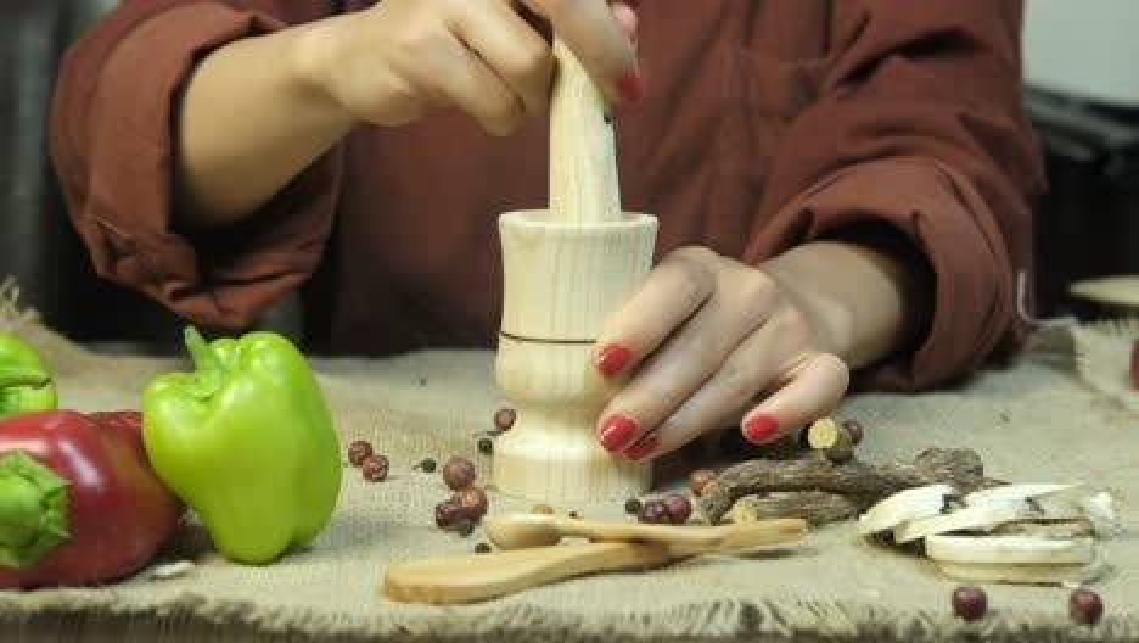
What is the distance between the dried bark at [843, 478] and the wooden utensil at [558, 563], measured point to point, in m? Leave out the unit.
0.173
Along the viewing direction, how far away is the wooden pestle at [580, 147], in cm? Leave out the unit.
124.2
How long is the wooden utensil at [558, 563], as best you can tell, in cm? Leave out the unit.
16.5
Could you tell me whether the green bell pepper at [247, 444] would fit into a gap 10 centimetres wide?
Yes
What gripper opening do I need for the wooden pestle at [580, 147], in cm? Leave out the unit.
2.9
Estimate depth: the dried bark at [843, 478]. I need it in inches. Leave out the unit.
47.7
